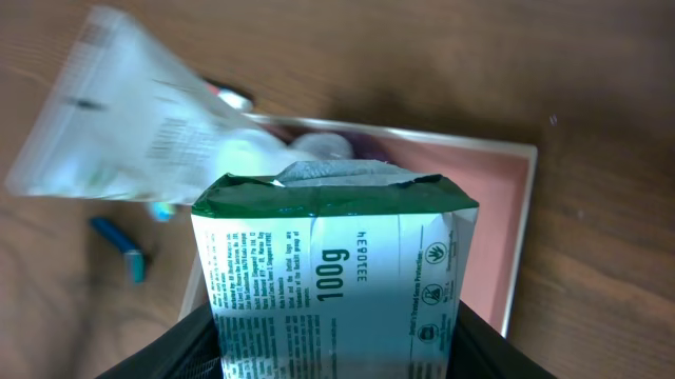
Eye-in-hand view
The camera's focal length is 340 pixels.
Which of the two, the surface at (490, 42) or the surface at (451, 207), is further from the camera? The surface at (490, 42).
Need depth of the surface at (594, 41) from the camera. 25.4 centimetres.
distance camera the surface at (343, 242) 6.2 centimetres.
